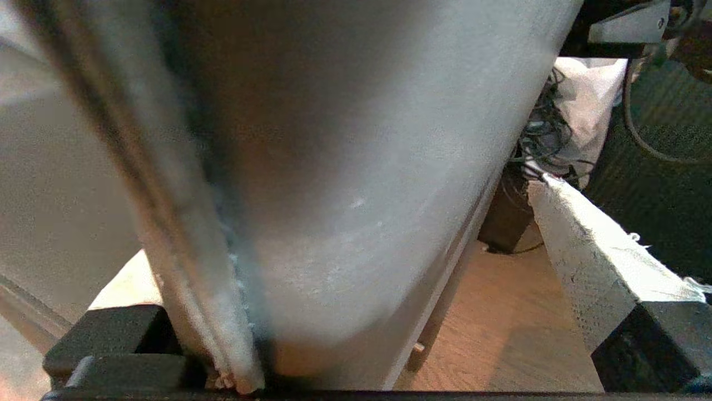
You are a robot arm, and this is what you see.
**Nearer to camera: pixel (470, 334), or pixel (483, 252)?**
Should be pixel (470, 334).

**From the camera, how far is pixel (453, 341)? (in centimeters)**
Its depth is about 81.1 centimetres.

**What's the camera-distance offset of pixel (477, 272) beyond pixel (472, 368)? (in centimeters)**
17.5 centimetres, approximately.

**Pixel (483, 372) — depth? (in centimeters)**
The camera is 76.4 centimetres from pixel (483, 372).

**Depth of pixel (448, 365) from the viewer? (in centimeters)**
It's about 76.8 centimetres away.

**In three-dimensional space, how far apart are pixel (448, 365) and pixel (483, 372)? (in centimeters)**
roughly 7.6 centimetres

